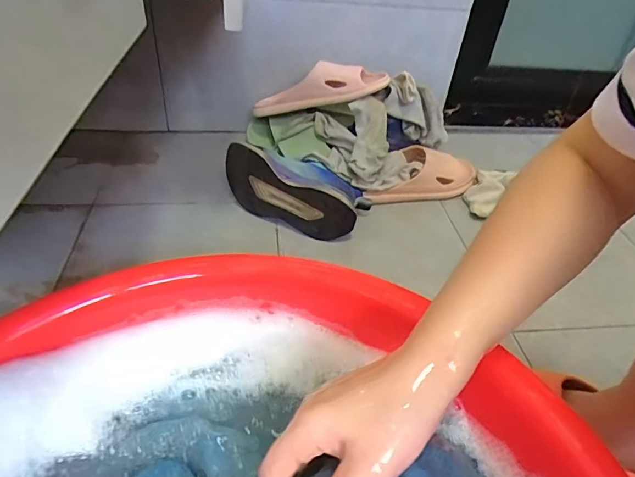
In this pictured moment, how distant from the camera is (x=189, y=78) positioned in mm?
793

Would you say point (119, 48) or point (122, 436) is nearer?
point (122, 436)

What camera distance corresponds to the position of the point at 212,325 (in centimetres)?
39.2

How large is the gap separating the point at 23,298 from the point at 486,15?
98.0 cm

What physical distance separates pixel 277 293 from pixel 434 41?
0.708 metres

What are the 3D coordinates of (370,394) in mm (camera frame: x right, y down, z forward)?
(30, 89, 248)

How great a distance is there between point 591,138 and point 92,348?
1.356ft

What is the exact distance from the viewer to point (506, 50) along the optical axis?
1058mm

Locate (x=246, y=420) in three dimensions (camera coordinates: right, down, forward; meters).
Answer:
(-0.055, 0.142, 0.341)

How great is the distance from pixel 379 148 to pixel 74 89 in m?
0.554

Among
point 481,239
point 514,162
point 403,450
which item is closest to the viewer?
point 403,450

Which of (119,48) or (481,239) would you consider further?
(119,48)

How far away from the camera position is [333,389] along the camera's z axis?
26.3cm

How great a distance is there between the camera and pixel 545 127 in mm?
1024

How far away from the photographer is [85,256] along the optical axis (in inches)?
24.82

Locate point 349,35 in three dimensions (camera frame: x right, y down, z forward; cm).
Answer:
(6.6, -42.7, 91.7)

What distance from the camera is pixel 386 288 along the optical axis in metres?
0.388

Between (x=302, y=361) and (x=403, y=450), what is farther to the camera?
(x=302, y=361)

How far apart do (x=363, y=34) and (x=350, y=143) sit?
26.4 cm

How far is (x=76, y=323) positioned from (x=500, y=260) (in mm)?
333

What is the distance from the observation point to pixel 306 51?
0.911 metres

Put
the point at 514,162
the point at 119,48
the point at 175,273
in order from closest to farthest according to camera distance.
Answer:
the point at 175,273 → the point at 119,48 → the point at 514,162

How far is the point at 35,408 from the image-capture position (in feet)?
0.993
